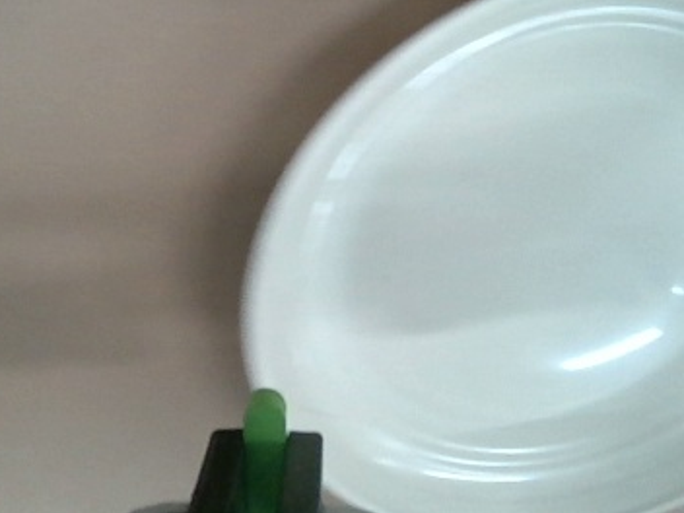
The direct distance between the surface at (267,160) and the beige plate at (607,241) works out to 10.8 cm.
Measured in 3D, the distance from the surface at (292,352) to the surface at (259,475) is 7.2 cm.
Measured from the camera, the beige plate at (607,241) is 23.4 cm away.
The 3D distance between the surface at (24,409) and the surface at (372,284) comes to 11.9 cm.
